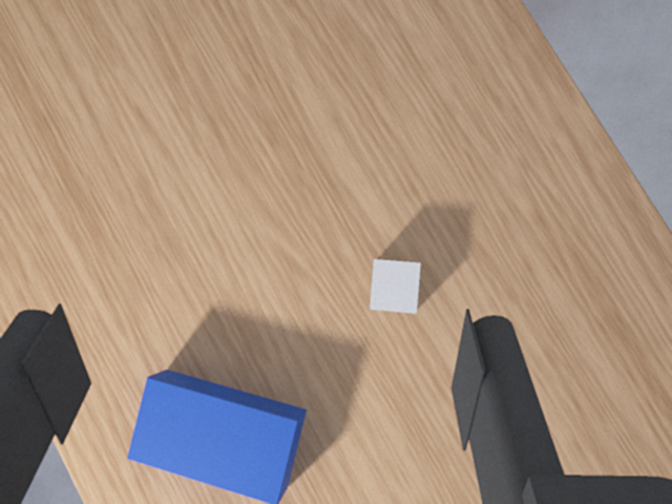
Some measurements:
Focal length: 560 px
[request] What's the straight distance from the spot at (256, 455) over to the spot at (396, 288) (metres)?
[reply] 0.169 m
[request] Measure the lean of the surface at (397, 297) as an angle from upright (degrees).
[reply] 90 deg
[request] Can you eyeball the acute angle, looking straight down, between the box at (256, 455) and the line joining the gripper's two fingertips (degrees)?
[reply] 13 deg
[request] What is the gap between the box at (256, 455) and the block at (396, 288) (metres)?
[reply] 0.102 m
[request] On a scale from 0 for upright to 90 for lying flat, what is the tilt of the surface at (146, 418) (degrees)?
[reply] 90 deg
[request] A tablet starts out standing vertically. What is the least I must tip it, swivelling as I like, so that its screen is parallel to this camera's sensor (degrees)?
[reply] 82 deg
